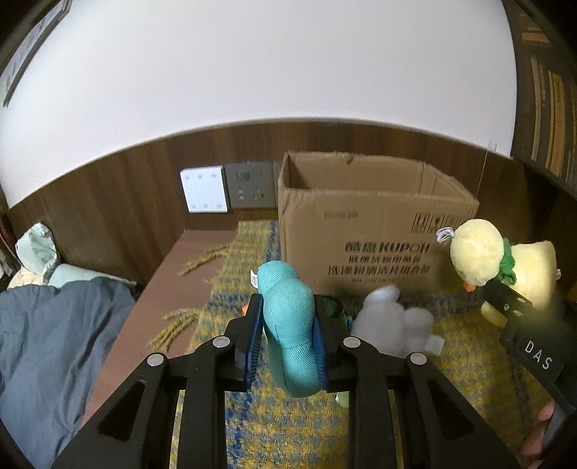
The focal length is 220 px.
what is distance of the teal plush toy at pixel (x=290, y=325) to the camera
(Unit: meters) Roughly is fine. Answer in a sentence.
From the lens, the teal plush toy at pixel (x=290, y=325) is about 0.09 metres away.
Are the camera and the open cardboard box at pixel (x=375, y=245) separated by more than 0.48 metres? (Y/N)
N
farther from camera: pixel (x=442, y=281) than the grey plush toy at pixel (x=393, y=325)? (Y/N)
Y
What's the camera depth reading for pixel (x=357, y=407) in meters? Roughly is fine. Answer in a sentence.
The camera sees pixel (x=357, y=407) at a depth of 0.05 metres.
